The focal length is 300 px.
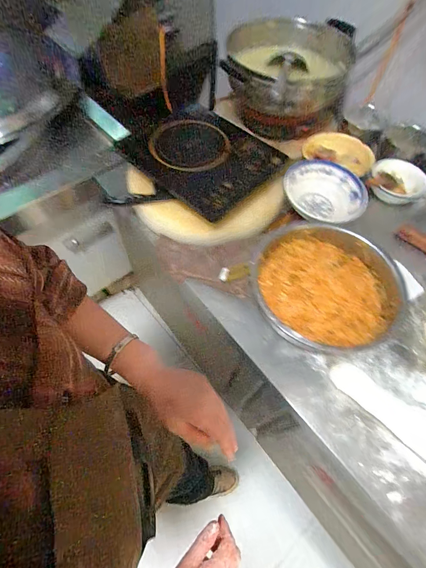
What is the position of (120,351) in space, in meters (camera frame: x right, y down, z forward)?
(-0.109, 0.080, 0.343)

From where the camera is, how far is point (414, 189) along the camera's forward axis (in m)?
0.834

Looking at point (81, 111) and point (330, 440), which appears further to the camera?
point (81, 111)

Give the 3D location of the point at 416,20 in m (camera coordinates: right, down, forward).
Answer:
(0.507, -0.654, 0.780)

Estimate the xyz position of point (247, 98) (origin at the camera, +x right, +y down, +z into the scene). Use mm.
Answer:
(92, -504, 830)

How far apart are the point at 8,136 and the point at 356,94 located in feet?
3.555

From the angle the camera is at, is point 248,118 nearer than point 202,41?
Yes

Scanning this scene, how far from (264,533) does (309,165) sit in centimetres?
131.6

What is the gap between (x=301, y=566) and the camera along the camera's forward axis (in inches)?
42.04

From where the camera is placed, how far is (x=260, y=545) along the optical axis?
1.084m

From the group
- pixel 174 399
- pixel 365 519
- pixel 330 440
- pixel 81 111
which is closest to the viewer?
pixel 174 399

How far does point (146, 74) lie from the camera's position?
3.462 ft

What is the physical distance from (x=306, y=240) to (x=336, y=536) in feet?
3.029

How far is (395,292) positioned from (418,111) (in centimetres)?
61.4

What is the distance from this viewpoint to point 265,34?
90.7 cm

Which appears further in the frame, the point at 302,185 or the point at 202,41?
the point at 202,41

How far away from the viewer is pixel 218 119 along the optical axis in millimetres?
862

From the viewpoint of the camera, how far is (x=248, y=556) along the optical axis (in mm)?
1062

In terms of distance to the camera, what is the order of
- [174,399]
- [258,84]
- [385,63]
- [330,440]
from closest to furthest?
[174,399] → [330,440] → [258,84] → [385,63]

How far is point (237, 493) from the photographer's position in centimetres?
121.9

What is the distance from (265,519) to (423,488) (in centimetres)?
88.8

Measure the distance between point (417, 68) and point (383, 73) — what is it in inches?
3.32

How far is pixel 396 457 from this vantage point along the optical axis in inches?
20.35
